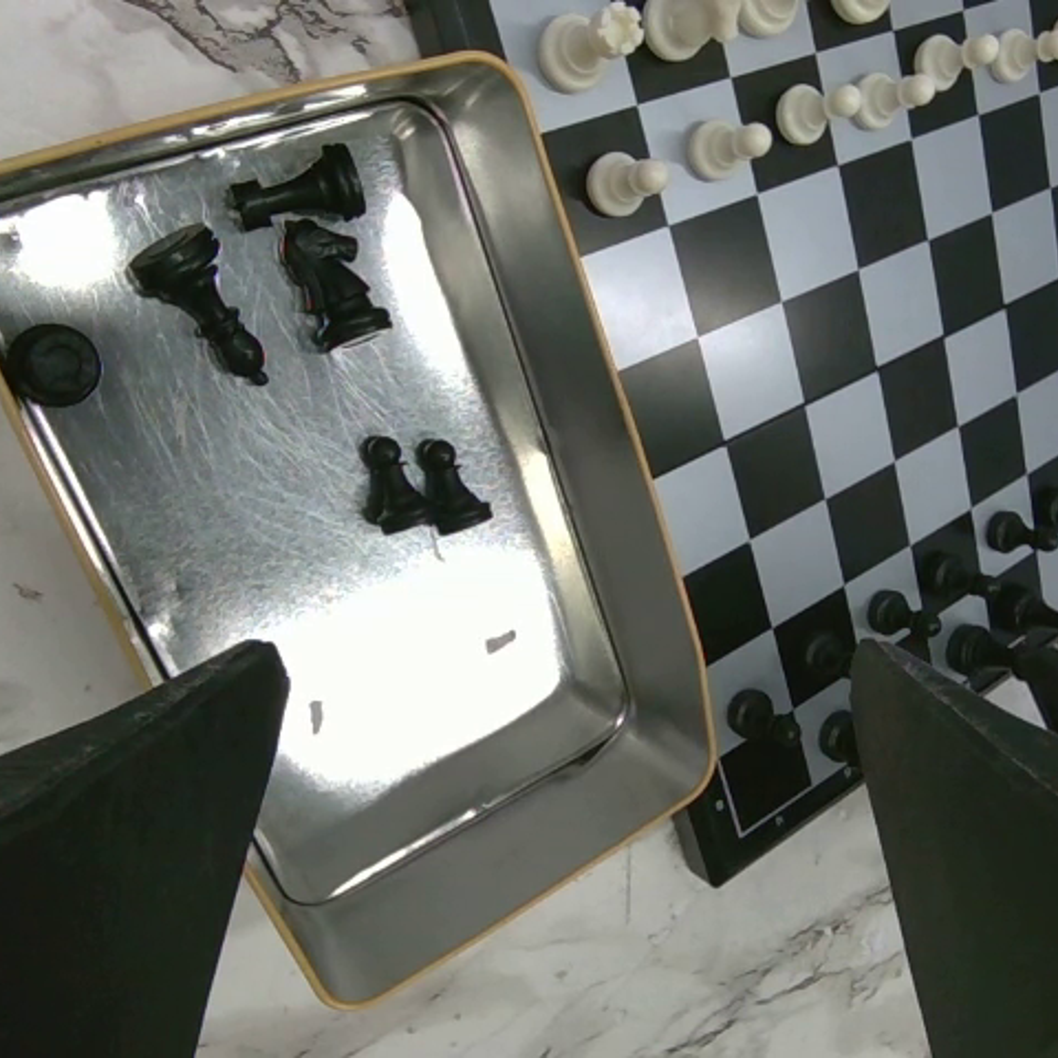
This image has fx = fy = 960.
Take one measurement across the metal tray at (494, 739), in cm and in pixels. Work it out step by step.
Real size ≈ 12.8 cm
Opposite edges: (118, 611), (609, 365)
Size in pixels = sqrt((609 - 118)^2 + (611 - 365)^2) = 549 px
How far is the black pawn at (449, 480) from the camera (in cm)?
24.8
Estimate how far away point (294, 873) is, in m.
0.254
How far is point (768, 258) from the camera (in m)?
0.278
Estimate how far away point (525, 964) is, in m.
0.302
